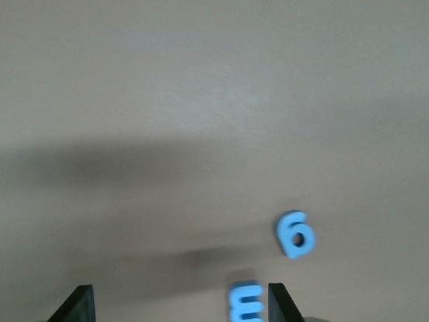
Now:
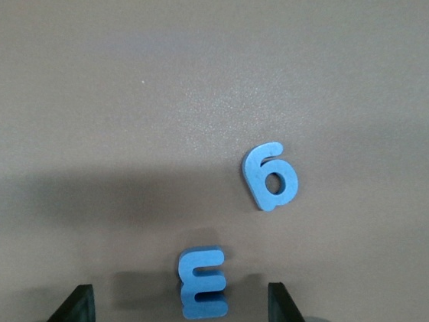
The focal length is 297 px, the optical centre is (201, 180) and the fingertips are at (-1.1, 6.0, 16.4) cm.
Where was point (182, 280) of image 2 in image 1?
[231, 305]
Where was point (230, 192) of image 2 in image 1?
[266, 243]
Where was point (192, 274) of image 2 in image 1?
[238, 302]
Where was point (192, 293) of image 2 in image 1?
[238, 314]
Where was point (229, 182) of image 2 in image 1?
[265, 236]
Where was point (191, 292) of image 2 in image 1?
[237, 313]
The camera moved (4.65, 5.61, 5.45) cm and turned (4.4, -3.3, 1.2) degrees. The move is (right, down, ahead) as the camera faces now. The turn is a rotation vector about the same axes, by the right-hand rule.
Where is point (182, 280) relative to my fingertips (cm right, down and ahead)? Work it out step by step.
Same point in image 1: (231, 305)
Lens distortion: small
With the camera's turn undone = (231, 305) rotated by (-4.4, 3.3, -1.2) degrees = (253, 333)
Disparity in x = 253 - 182 = 71 px
Pixels from centre = 253 - 201 = 52 px
Depth = (focal length · move right - pixels from centre · move ahead) / disparity = (297 · 4.65 - 52 · 5.45) / 71 = (1381.05 - 283.4) / 71 = 1097.65 / 71 = 15.5 cm
Right of the camera = (x - centre x) · depth / focal length = (182 - 201) · 15.5 / 297 = -1.0 cm
Down from the camera = (y - centre y) · depth / focal length = (280 - 180) · 15.5 / 297 = 5.2 cm
From the fingertips = (right, down, depth) - fingertips = (-1.0, 5.2, 15.5) - (-1.1, 6.0, 16.4) = (0.1, -0.8, -0.9) cm
Would closing now pinch that exact spot? yes
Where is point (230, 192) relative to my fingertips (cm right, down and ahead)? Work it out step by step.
Same point in image 1: (266, 243)
Lens distortion: small
With the camera's turn undone = (266, 243) rotated by (-4.4, 3.3, -1.2) degrees = (287, 267)
Disparity in y = 267 - 192 = 75 px
Pixels from centre = 267 - 180 = 87 px
Depth = (focal length · move down - pixels from centre · move ahead) / disparity = (297 · 5.61 - 87 · 5.45) / 75 = (1666.17 - 474.15) / 75 = 1192.02 / 75 = 15.9 cm
Right of the camera = (x - centre x) · depth / focal length = (230 - 201) · 15.9 / 297 = 1.6 cm
Down from the camera = (y - centre y) · depth / focal length = (192 - 180) · 15.9 / 297 = 0.6 cm
From the fingertips = (right, down, depth) - fingertips = (1.6, 0.6, 15.9) - (-1.1, 6.0, 16.4) = (2.7, -5.4, -0.5) cm
Would closing now pinch that exact spot? no
